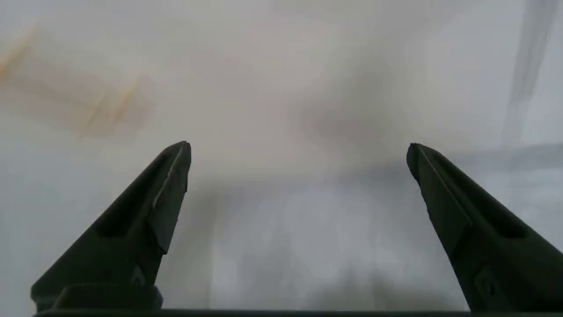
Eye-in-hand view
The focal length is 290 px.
Q1. Tell me the distance between the camera and the spot at pixel (493, 256). [inches] Digits only.
A1. 3.0

Q2. Quick check: how far is the spot at pixel (493, 256) from the spot at pixel (482, 280)? [inches] Digits only.
A2. 0.4

Q3. Could you estimate how far the spot at pixel (482, 280) is from the camera? [inches] Digits only.
A3. 3.2

Q4. Is the spot at pixel (481, 248) less than 1 inch away from where the picture was taken?
A4. no

